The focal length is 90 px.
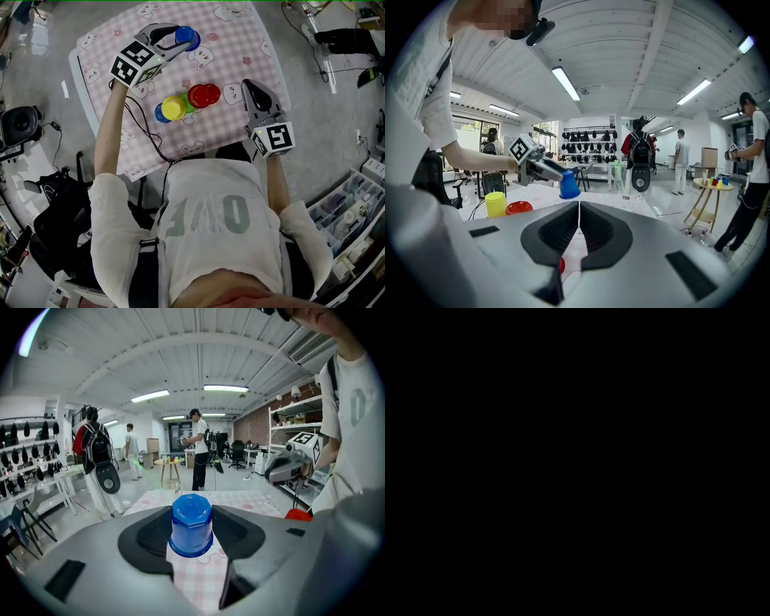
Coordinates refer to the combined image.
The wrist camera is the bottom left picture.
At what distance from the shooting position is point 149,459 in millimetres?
3789

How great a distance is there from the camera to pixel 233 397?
308.1 cm

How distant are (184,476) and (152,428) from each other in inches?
124.32

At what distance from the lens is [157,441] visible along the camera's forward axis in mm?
4205

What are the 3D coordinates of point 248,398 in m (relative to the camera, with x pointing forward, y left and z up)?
(2.938, -2.367, 2.662)

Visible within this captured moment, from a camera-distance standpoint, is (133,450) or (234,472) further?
(234,472)

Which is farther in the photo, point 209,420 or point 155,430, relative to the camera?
point 209,420

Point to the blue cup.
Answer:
[190, 525]

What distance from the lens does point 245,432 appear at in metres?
4.43

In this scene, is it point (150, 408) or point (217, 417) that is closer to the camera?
point (150, 408)

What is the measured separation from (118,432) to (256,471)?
6.80m

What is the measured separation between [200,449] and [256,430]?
3523 mm

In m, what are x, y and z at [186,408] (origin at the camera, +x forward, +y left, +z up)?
(4.593, 0.255, 2.946)

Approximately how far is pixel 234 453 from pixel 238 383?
2.61 metres

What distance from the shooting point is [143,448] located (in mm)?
4488

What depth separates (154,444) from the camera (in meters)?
3.98

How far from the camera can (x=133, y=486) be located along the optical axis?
2.21m

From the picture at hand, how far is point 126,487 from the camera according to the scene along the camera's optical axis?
7.057 feet
